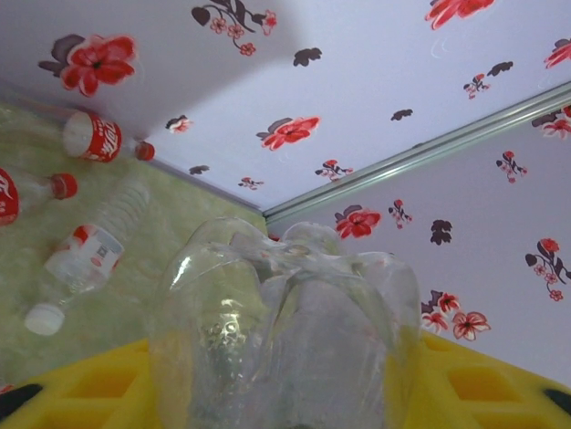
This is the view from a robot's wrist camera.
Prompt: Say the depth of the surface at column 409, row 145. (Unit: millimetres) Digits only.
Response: 811

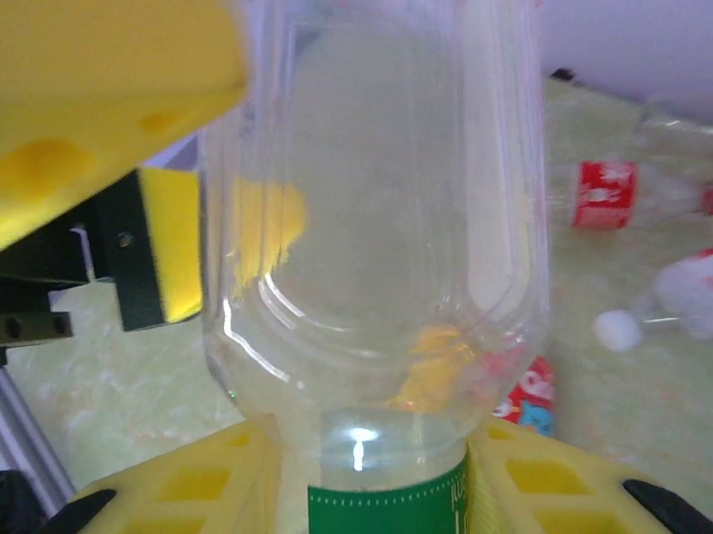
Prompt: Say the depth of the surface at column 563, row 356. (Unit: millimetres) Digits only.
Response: 385

